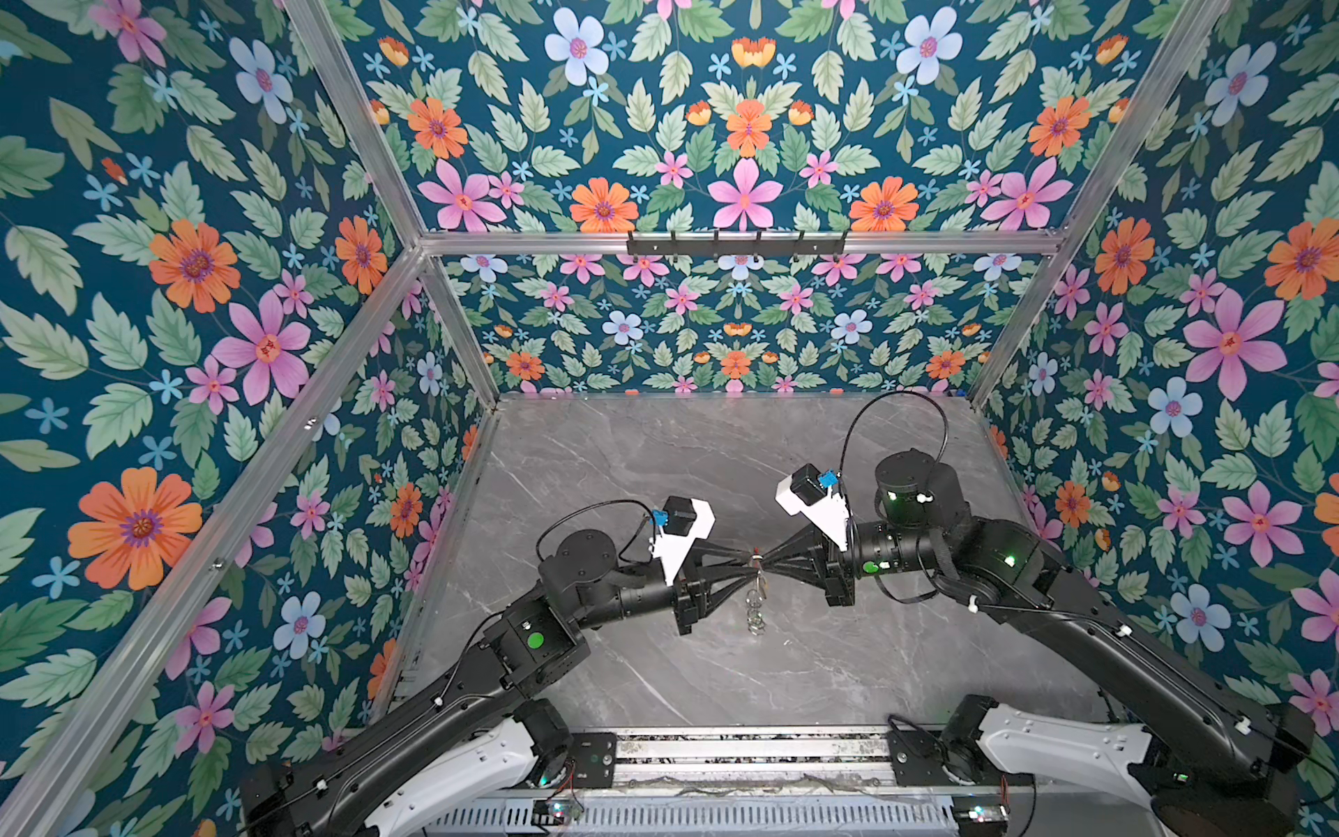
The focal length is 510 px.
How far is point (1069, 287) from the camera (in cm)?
96.9
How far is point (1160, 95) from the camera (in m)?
0.757
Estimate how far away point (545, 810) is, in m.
0.723
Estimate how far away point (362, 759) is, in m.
0.428
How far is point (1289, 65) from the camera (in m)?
0.604
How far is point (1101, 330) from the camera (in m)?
0.892
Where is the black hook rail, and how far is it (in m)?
(674, 249), 0.935 m
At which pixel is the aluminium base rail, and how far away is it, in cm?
(690, 762), 76.9 cm
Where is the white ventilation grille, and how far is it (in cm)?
(598, 817), 71.6 cm
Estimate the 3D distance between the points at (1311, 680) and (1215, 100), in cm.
74.2
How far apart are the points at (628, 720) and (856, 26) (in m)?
1.065
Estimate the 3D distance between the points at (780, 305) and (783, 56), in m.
0.438
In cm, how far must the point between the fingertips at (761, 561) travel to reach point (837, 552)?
10.8
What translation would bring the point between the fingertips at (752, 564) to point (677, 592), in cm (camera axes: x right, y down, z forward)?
-8.3, 1.2, -7.1
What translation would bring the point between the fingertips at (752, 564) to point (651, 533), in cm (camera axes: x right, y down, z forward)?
-11.0, -4.9, -7.3
